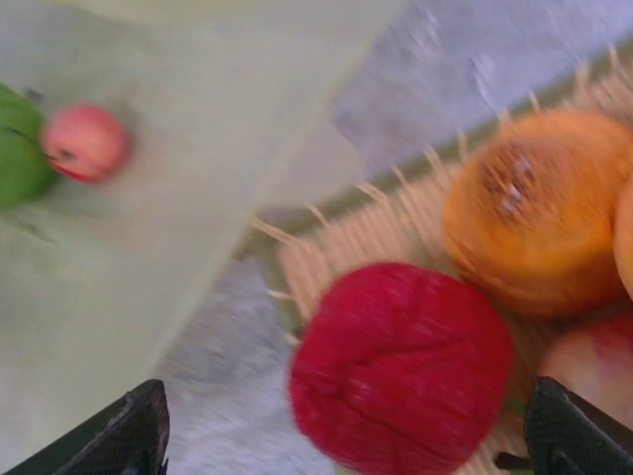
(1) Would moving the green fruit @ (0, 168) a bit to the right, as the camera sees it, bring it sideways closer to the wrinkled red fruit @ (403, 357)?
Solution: yes
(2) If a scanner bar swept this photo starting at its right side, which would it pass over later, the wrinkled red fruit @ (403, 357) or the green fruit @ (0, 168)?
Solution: the green fruit
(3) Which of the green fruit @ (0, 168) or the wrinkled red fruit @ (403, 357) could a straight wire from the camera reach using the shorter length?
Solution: the wrinkled red fruit
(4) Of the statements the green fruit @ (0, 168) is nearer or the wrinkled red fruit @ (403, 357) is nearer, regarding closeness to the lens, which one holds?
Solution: the wrinkled red fruit is nearer
